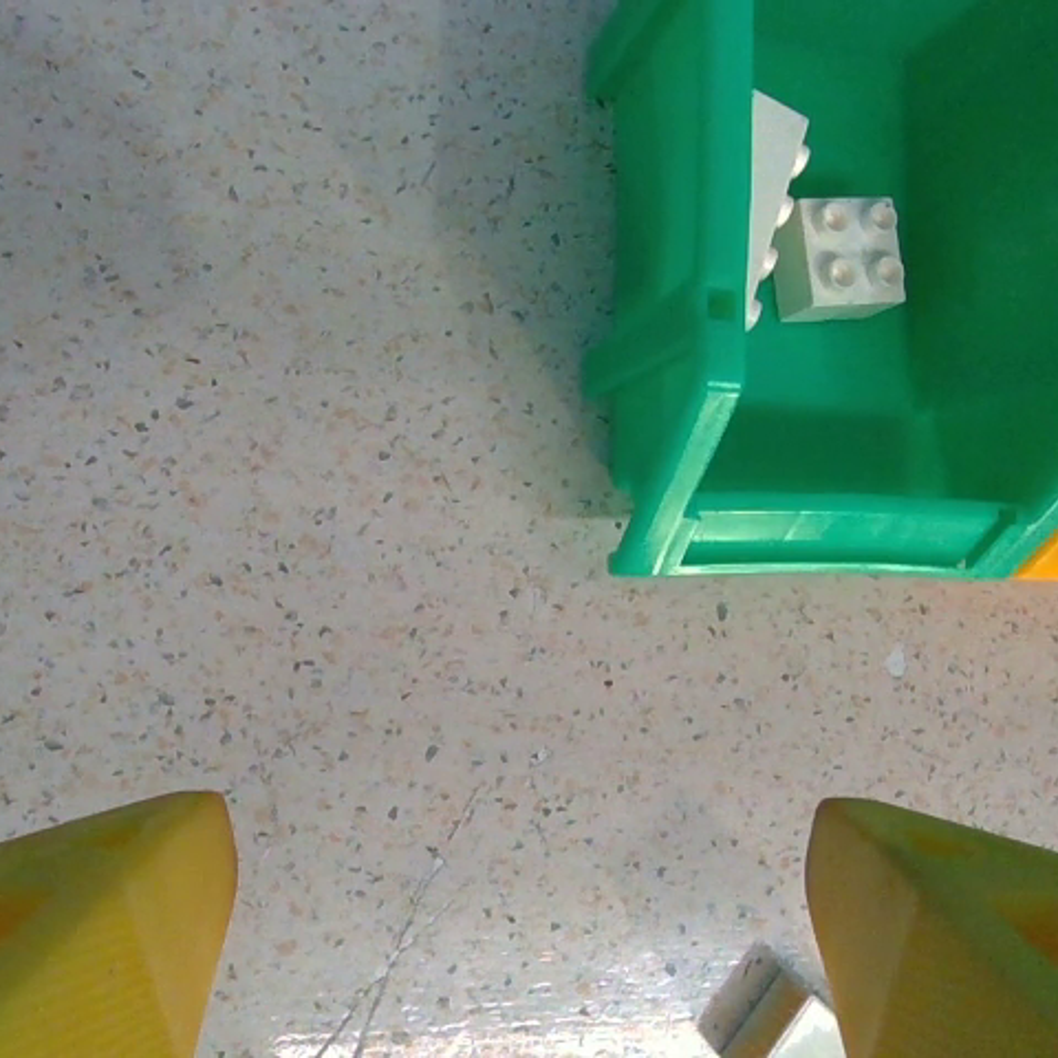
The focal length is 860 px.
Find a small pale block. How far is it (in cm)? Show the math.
Position in the image: (838, 243)
Edges: (840, 199), (840, 318)
Size in pixels = 318 - 199 = 119 px
Physical size ≈ 3.4 cm
Distance from the camera = focal length * physical size / size in pixels = 860 * 3.4 / 119 = 24.6 cm
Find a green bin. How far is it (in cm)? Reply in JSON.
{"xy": [931, 435], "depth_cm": 26.9}
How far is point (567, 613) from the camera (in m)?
0.246
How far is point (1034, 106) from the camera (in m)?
0.234
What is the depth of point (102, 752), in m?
0.214
